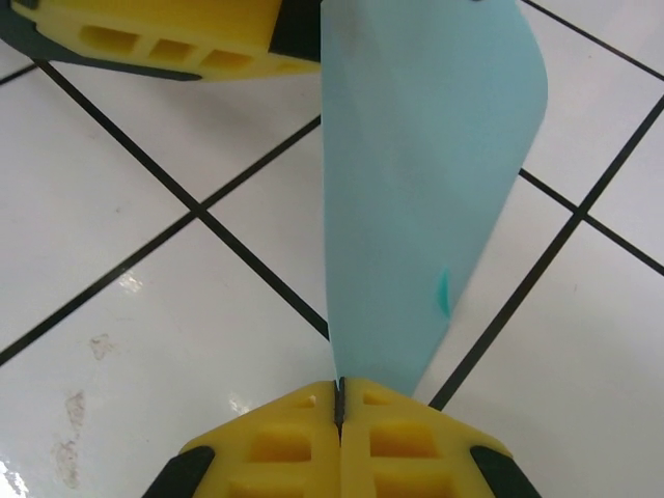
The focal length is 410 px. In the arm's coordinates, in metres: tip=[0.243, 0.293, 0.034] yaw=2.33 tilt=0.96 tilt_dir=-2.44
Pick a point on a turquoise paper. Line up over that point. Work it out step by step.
Turquoise paper: pixel (434, 85)
Spot straight below the gripper: (332, 419)
Offset right in the image ≈ 0.043 m
Offset up in the image ≈ 0.128 m
Image right, in the arm's axes = (cos(yaw), sin(yaw)) = (cos(2.33), sin(2.33)) = (-0.688, 0.725)
Image up, in the arm's axes = (-sin(yaw), cos(yaw)) = (-0.725, -0.688)
Move = offset right × image right + offset up × image up = 0.043 × (-0.688, 0.725) + 0.128 × (-0.725, -0.688) = (-0.122, -0.057) m
Target = tip + move = (0.243, 0.293) + (-0.122, -0.057) = (0.121, 0.236) m
Length of the move = √((-0.122)² + (-0.057)²) = 0.135 m
Lined up before the move (within 0.02 m)? 0.135 ≥ 0.02, so no
